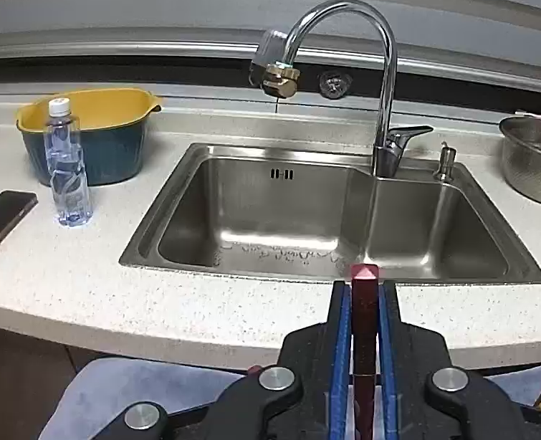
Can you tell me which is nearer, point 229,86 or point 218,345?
point 218,345

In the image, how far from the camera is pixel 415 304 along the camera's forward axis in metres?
0.493

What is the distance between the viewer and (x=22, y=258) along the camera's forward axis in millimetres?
537

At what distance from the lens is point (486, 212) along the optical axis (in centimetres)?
70.6

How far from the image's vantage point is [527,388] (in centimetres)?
41.4

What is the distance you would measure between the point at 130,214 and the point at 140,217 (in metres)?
0.021

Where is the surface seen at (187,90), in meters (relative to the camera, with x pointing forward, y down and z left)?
(0.966, -0.287, 0.197)

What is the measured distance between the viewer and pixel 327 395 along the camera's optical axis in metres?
0.081

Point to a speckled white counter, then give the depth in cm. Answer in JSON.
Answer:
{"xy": [74, 279], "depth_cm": 51.1}

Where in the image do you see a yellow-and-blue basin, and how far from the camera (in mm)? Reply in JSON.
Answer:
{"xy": [94, 135], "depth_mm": 649}

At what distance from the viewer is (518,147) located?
72.9cm

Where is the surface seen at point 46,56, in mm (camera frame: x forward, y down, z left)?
(952, -381, 583)

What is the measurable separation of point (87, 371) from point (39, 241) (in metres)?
0.214

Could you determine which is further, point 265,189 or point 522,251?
point 265,189

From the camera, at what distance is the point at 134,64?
0.956m

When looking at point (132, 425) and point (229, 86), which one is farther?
point (229, 86)

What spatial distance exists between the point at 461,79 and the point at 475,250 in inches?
17.37

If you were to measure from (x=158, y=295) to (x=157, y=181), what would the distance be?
29.6 centimetres

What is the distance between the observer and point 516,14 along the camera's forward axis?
790 millimetres
